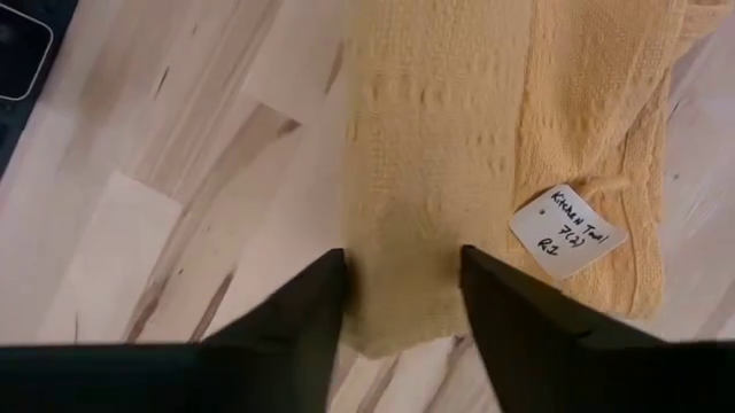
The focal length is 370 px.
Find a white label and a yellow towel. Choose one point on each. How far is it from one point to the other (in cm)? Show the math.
White label: at (567, 236), depth: about 18.7 cm
Yellow towel: at (532, 96), depth: about 18.2 cm
Offset across the image: about 7.2 cm
Depth offset = 18.7 - 18.2 = 0.5 cm
Straight-line distance = sqrt(offset across the image^2 + depth offset^2) = sqrt(7.2^2 + 0.5^2) = 7.2 cm
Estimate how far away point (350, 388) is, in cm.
22.6
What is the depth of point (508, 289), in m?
0.077
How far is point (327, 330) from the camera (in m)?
0.083
